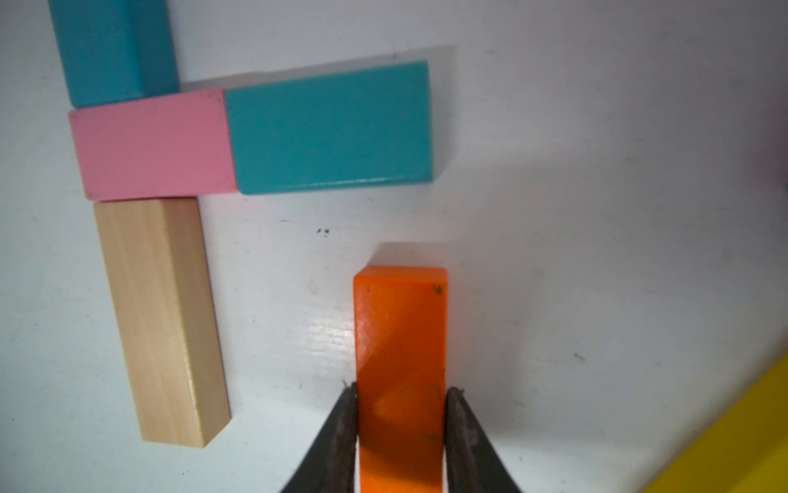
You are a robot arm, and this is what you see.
**Question:** The magenta block at pixel <152, 146> is on the left or the right of the end effector?
a. left
b. right
**Answer:** a

**Question:** Tell me the distance between the camera and the magenta block at pixel <152, 146>.
a. 2.0 inches
b. 3.5 inches
**Answer:** b

**Question:** How far should the fingers shift up or down, in the wrist frame, to be in line with the magenta block at pixel <152, 146>?
a. up 3.0 inches
b. down 3.0 inches
**Answer:** a

